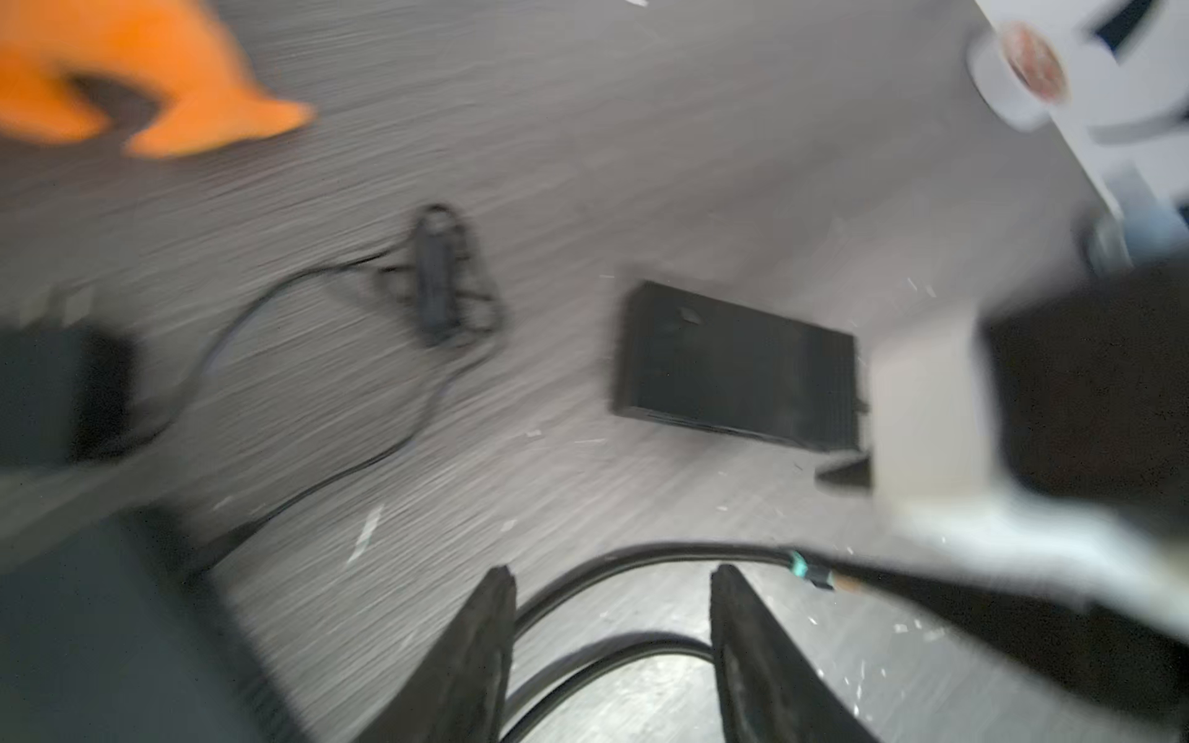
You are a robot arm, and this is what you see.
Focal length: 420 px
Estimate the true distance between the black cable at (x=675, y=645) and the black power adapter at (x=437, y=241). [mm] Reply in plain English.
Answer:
About 228 mm, straight-line.
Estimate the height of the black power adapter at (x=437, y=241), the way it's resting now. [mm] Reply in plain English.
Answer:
It's 15 mm tall.
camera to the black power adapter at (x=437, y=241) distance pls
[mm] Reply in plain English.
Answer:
It's roughly 217 mm from the lens.
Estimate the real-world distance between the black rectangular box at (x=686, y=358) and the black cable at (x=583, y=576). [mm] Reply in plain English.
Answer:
About 115 mm.
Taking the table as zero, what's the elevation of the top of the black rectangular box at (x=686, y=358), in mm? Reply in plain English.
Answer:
Its top is 28 mm up.
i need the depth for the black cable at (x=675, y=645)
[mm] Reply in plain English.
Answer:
The depth is 209 mm.
